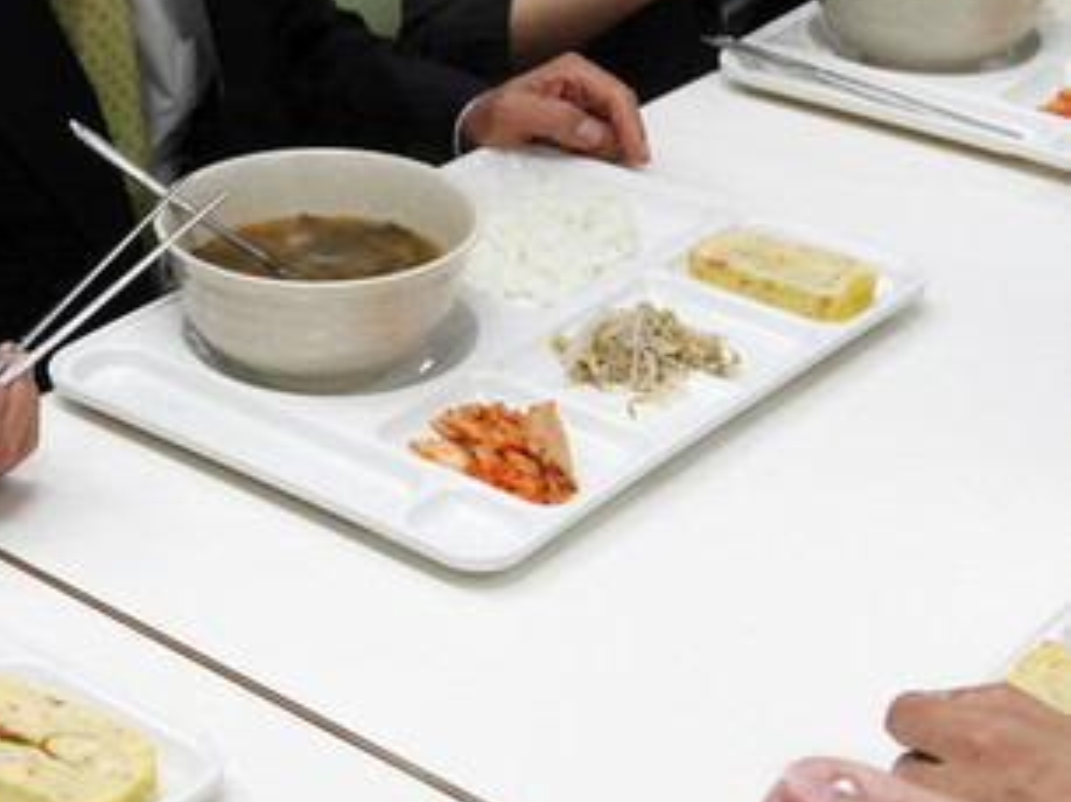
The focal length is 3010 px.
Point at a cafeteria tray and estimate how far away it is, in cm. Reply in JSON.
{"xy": [481, 369], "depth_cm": 127.3}
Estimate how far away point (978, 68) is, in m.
1.594
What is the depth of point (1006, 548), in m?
1.166
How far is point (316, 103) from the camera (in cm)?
165.3
